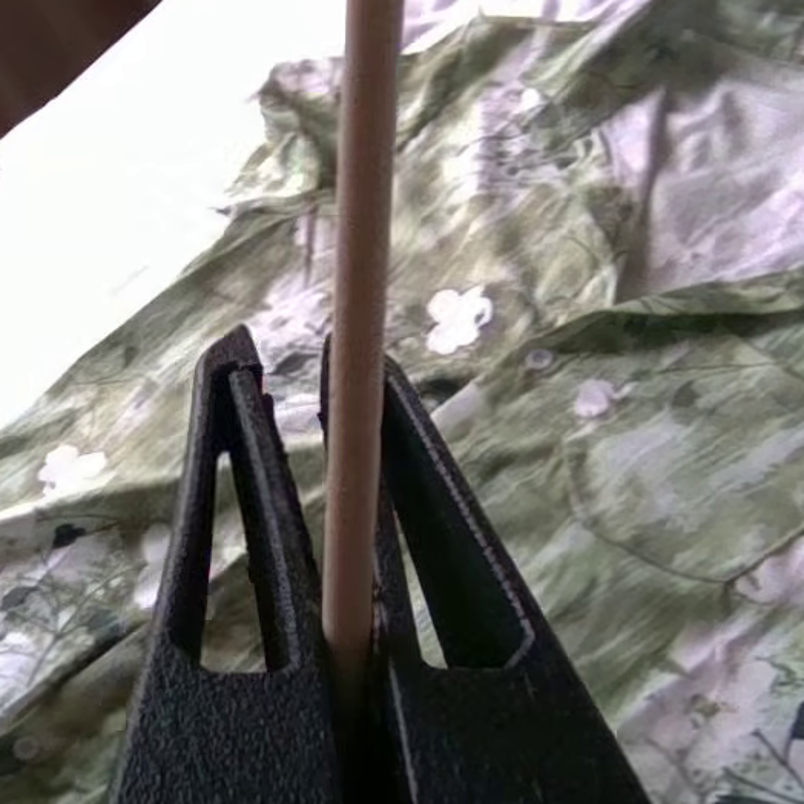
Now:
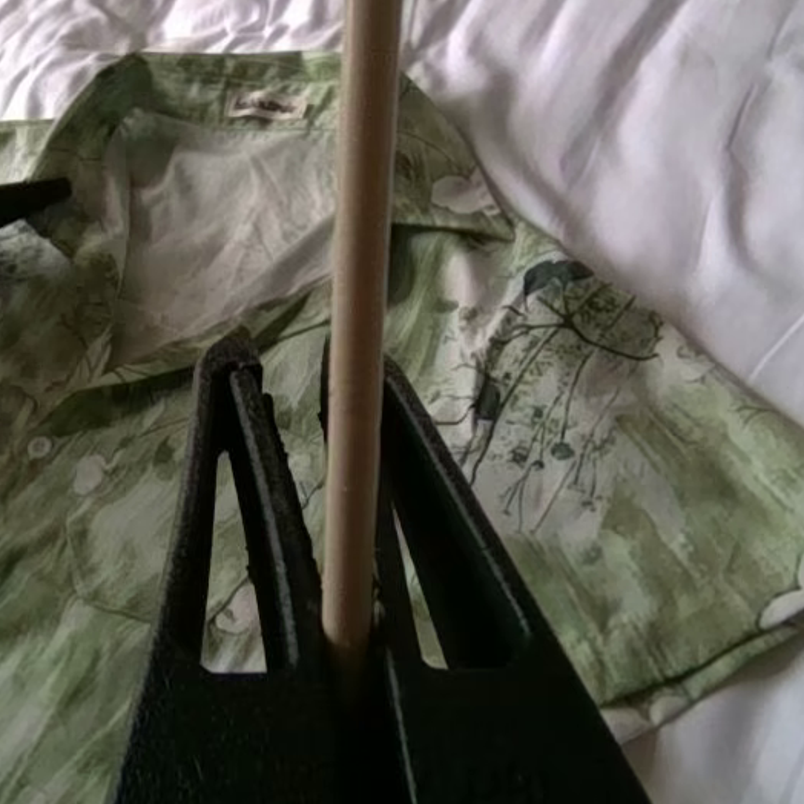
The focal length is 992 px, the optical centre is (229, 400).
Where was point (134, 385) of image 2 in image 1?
[656, 319]
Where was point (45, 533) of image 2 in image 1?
[537, 446]
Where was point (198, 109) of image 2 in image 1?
[767, 41]
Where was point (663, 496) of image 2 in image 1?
out of view
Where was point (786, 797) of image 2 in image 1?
out of view
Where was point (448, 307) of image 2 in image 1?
out of view
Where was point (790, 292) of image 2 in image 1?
out of view
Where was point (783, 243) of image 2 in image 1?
out of view
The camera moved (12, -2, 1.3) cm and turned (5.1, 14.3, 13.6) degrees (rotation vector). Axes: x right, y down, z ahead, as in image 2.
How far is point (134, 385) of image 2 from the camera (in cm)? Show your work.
Same point in image 1: (656, 319)
Lens distortion: small
With the camera's turn undone = (656, 319) rotated by (-5.1, -14.3, -13.6) degrees = (368, 347)
Shift in x = 368 - 134 = 234 px
Pixels from centre = 368 - 229 = 139 px
Depth = (focal length * move right - pixels from centre * move ahead) / shift = (992 * 12 - 139 * 1.3) / 234 = (11904 - 180.7) / 234 = 11723.3 / 234 = 50.1 cm
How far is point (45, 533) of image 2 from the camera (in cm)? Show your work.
Same point in image 1: (537, 446)
Lens distortion: small
With the camera's turn undone = (537, 446) rotated by (-5.1, -14.3, -13.6) degrees = (295, 488)
Shift in x = 295 - 45 = 250 px
Pixels from centre = 295 - 229 = 66 px
Depth = (focal length * move right - pixels from centre * move ahead) / shift = (992 * 12 - 66 * 1.3) / 250 = (11904 - 85.8) / 250 = 11818.2 / 250 = 47.3 cm
